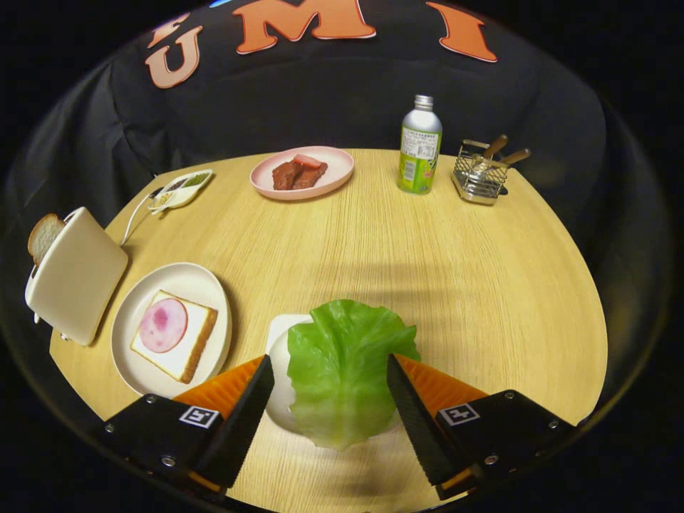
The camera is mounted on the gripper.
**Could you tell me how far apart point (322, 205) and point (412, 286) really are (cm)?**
20.6

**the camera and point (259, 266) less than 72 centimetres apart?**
yes

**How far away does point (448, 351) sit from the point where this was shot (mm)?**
199

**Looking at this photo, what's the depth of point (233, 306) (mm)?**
255

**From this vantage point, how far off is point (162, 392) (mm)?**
161

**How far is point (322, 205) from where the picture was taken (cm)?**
36.6

